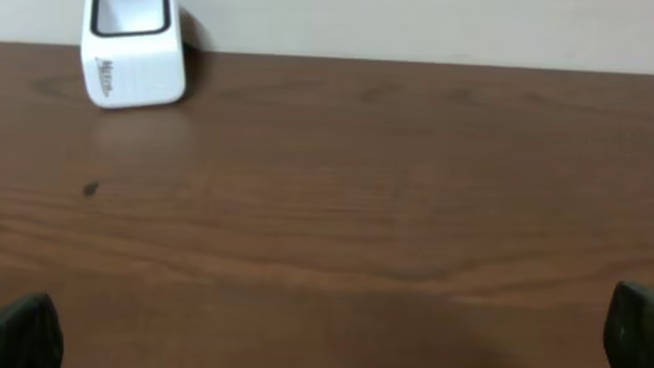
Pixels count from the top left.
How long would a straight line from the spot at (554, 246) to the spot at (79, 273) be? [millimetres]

Approx. 299 mm

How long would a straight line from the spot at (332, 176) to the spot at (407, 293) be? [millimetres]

Approx. 125 mm

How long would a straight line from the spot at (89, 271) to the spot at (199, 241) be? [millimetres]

Approx. 67 mm

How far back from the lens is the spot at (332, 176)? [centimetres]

Approx. 41.7 cm

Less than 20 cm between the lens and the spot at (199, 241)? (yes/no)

No

